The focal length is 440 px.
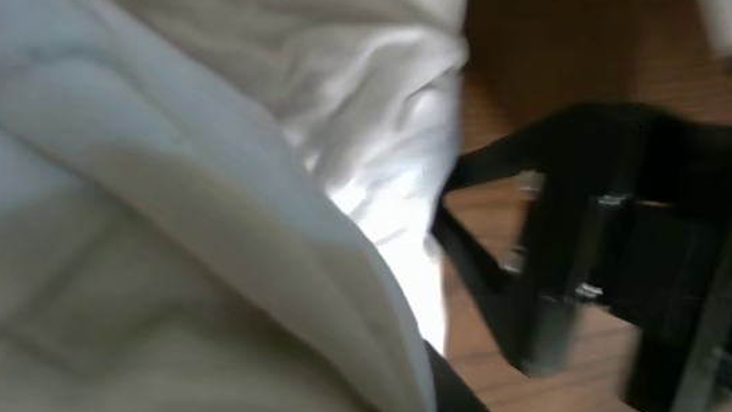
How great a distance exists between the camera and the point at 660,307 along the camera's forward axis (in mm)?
93

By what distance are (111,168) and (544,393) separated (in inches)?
9.65

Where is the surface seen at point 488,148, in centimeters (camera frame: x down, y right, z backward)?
(-1.8, 3.7, -13.6)

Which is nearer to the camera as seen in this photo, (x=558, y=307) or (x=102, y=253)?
(x=558, y=307)

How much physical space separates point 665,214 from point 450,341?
0.146m

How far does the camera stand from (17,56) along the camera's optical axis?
12.6cm

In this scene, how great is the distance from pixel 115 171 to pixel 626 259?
129 mm

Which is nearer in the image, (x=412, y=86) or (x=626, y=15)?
(x=412, y=86)

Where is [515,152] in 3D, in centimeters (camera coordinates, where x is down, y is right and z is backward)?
(-1.4, 4.0, -11.8)

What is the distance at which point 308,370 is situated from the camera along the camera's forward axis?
0.083 m

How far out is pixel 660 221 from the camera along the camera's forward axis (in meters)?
0.094

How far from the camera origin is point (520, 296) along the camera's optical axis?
0.345 ft

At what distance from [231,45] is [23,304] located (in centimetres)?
10.3

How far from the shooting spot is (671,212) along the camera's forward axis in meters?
0.093

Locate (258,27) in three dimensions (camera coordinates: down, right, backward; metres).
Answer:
(-0.063, -0.038, -0.156)

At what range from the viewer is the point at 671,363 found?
0.091m

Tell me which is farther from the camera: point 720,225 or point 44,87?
point 44,87

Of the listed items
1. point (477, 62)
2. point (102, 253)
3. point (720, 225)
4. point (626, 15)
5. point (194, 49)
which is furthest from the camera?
point (626, 15)

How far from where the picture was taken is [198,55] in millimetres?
151

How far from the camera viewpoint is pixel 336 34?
0.520ft

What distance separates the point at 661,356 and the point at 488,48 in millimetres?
143

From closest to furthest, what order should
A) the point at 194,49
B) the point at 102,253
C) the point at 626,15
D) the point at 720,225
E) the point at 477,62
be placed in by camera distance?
the point at 720,225
the point at 102,253
the point at 194,49
the point at 477,62
the point at 626,15

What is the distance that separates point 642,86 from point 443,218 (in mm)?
150
